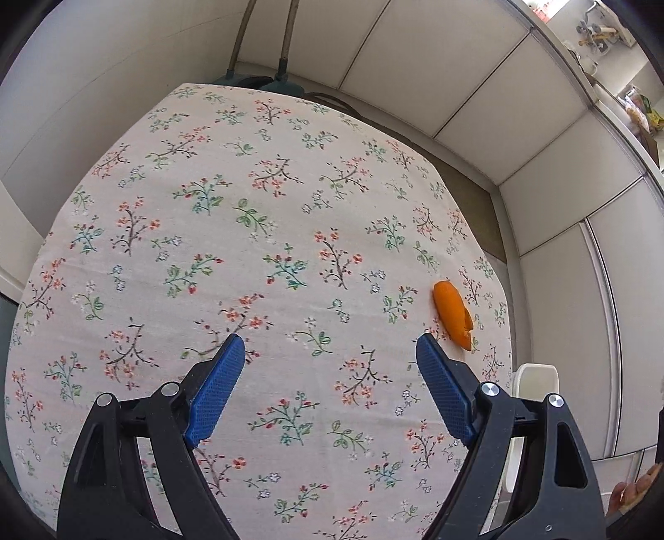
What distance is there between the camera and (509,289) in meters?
0.81

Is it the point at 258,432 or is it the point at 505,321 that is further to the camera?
the point at 505,321

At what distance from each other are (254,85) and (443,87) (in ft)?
1.98

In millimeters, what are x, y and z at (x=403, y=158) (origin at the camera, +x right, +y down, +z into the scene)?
(107, -168, 345)

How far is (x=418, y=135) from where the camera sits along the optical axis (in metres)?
0.85

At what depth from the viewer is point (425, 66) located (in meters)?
0.58

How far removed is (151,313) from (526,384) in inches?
24.63

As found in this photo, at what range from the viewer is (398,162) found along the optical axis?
339 mm

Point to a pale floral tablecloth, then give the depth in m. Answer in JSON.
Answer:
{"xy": [257, 249], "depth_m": 0.220}

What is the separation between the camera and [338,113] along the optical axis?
0.32 m

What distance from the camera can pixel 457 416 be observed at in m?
0.07

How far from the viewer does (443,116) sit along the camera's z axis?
28.97 inches

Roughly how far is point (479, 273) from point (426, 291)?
13.8cm

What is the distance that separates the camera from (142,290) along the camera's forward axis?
0.545 ft

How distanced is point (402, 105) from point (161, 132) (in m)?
0.81

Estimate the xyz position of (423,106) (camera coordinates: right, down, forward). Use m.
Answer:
(0.325, -0.579, 0.725)

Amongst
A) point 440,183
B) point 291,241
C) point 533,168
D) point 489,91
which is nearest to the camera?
point 291,241

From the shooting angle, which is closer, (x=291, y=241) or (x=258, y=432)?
(x=258, y=432)
